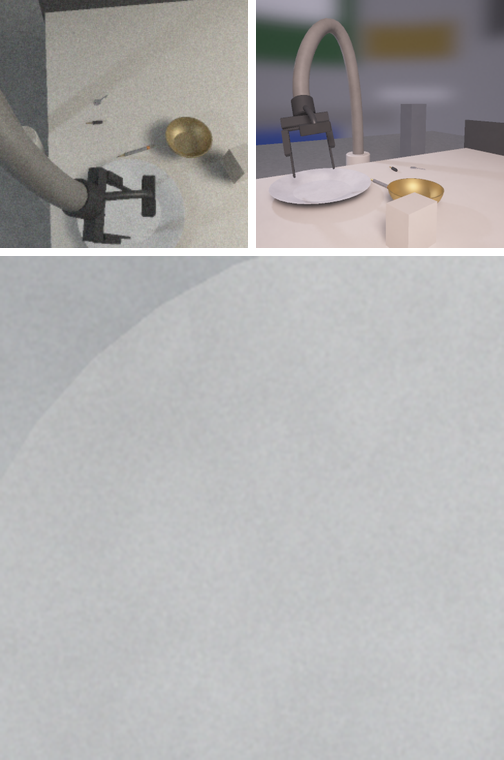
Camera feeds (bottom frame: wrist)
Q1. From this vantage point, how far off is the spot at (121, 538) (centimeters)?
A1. 14.6 cm

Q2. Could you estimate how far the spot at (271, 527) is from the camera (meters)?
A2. 0.141 m

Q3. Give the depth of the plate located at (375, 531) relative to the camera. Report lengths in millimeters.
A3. 137 mm

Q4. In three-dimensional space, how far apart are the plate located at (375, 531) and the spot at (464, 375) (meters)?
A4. 0.023 m

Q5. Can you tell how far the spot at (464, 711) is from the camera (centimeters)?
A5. 13.4 cm

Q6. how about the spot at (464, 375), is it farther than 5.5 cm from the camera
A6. yes

